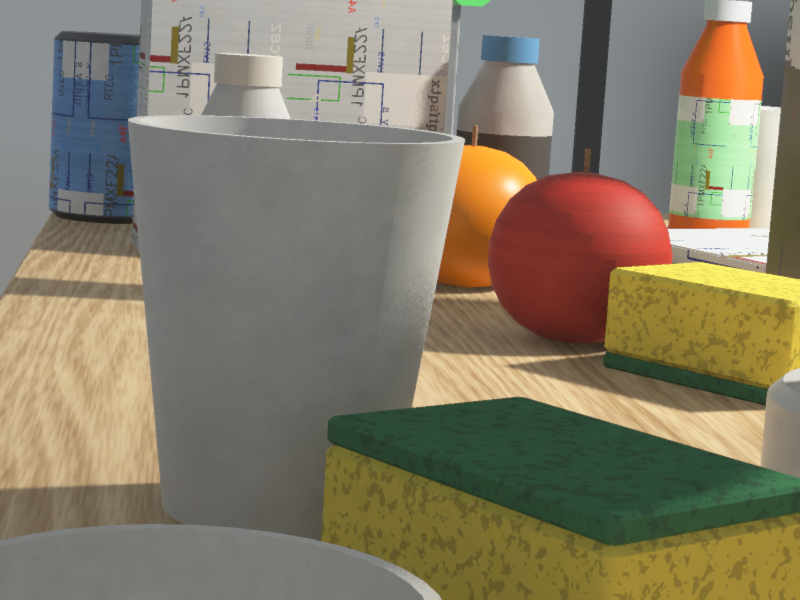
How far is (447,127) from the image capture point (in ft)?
3.910

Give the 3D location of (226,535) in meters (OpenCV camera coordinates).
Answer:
(-0.032, 0.044, 0.339)

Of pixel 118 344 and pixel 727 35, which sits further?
pixel 727 35

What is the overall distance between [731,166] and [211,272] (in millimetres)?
783

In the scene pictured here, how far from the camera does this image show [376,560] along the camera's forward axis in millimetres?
327

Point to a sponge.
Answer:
(704, 327)

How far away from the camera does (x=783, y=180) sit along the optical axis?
840 millimetres

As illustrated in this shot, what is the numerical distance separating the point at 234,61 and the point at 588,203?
17.4 cm

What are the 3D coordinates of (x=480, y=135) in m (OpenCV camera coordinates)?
(0.042, -0.085, 0.948)

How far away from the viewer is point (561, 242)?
0.729 metres

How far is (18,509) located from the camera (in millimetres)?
465

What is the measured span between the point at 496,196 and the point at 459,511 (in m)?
0.504

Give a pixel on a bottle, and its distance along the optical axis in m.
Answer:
(717, 124), 1.168 m

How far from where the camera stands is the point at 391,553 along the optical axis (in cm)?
39.7

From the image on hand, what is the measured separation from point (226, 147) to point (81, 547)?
126 millimetres

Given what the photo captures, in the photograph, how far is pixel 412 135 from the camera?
0.493m

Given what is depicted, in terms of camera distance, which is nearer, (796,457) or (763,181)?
(796,457)

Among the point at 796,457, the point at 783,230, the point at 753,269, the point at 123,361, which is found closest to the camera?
the point at 796,457

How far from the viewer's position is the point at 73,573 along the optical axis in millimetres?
331
